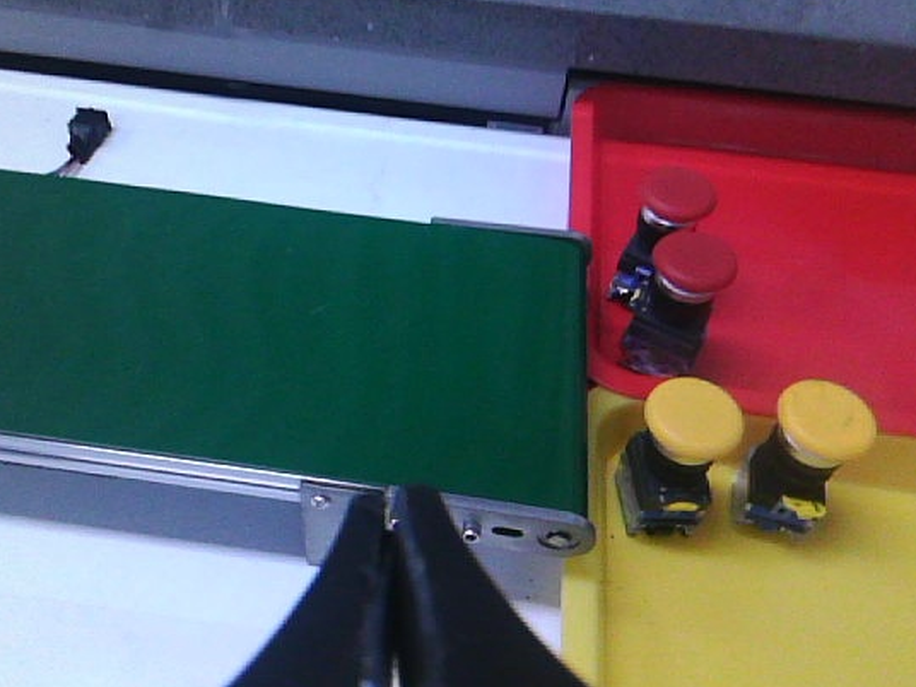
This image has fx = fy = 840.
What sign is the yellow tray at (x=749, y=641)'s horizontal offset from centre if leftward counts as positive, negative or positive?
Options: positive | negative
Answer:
negative
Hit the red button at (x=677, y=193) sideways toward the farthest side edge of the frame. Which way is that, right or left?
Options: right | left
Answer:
left
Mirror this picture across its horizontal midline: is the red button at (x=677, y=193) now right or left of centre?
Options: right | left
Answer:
right
